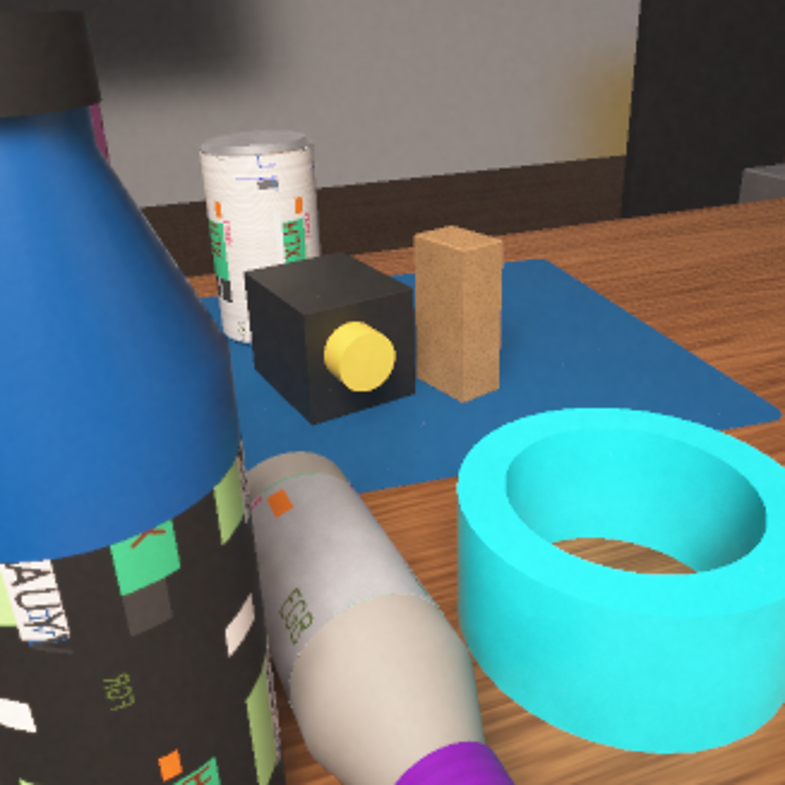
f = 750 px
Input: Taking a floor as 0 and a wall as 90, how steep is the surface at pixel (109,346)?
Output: 66°
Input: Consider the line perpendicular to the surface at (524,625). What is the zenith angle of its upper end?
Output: 90°
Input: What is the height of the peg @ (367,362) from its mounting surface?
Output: 0.7 inches
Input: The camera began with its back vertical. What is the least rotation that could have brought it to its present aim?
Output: 28°
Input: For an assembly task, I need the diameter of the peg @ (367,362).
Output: 1.2 inches
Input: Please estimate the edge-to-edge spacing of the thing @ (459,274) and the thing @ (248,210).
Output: 3.4 inches
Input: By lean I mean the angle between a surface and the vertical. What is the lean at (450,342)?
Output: 0°
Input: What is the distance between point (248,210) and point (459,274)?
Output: 5.3 inches
